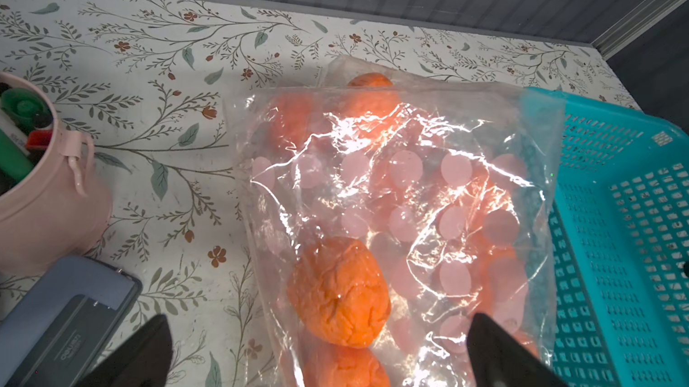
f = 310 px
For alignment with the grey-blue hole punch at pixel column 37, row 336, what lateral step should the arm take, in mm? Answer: 175 millimeters to the left
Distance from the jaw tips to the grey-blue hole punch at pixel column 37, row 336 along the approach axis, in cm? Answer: ~6.0 centimeters
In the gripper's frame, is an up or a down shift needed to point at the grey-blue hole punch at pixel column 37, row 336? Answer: down
